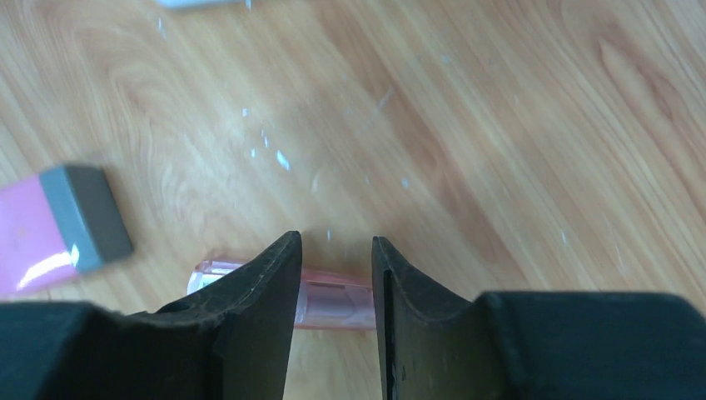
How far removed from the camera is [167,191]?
6.17 inches

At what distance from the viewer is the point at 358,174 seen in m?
0.156

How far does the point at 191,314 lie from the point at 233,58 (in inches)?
4.86

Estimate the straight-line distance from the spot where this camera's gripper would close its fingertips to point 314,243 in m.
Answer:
0.012

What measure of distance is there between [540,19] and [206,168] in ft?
0.527

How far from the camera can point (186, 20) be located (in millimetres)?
155

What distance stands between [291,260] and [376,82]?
8.5 centimetres

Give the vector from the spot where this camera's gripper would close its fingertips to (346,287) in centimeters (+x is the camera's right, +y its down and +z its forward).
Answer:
(0.5, 2.1, 0.5)

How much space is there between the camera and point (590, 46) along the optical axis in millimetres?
155

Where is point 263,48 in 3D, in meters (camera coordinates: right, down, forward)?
(-0.037, -0.065, 0.155)

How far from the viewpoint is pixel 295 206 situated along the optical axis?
0.514ft

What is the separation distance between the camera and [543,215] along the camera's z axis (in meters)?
0.156

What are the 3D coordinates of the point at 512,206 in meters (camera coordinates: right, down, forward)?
(0.072, 0.004, 0.156)

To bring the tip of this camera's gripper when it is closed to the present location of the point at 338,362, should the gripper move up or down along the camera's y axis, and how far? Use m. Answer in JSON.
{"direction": "down", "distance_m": 0.055}

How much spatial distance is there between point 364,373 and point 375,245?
0.068m

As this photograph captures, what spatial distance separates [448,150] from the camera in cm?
15.6

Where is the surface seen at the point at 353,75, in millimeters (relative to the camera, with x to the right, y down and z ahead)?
(2, -53, 155)

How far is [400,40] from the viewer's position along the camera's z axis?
15.5 centimetres

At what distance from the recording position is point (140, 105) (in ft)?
0.512

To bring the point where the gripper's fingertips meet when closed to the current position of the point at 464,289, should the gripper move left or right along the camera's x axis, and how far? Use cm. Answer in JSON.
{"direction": "right", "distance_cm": 5.7}

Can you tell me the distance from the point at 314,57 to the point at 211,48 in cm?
4.5

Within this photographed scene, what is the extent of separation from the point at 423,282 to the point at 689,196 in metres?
0.148
